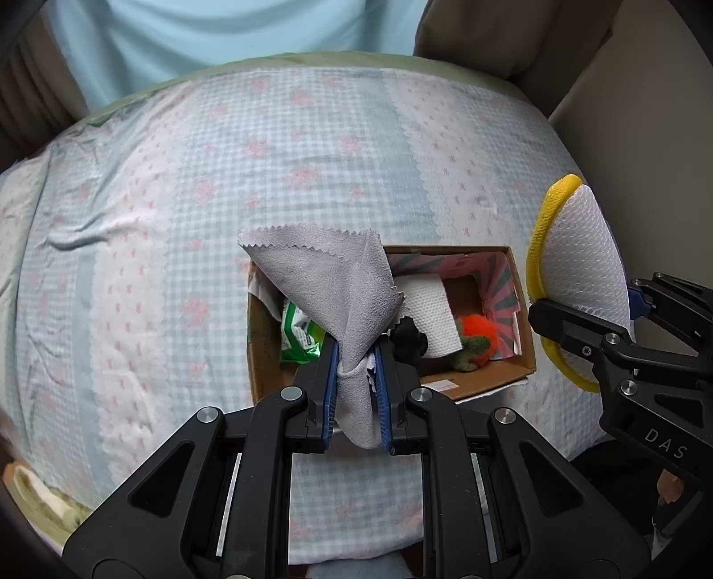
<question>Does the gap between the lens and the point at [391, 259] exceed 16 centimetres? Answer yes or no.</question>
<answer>yes</answer>
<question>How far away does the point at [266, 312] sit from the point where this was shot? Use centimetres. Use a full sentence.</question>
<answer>The camera sees the point at [266, 312] at a depth of 28.8 centimetres.</answer>
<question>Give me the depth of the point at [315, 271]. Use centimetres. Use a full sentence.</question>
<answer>The camera sees the point at [315, 271] at a depth of 12.1 centimetres.</answer>
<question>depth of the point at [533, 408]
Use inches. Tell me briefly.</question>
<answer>The depth of the point at [533, 408] is 13.4 inches.</answer>
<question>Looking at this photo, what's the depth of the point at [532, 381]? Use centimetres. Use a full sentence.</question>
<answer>The z-distance from the camera to the point at [532, 381] is 35.6 centimetres.</answer>
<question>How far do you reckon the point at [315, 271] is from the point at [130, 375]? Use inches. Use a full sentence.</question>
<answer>The actual distance between the point at [315, 271] and the point at [130, 375] is close to 15.4 inches.</answer>
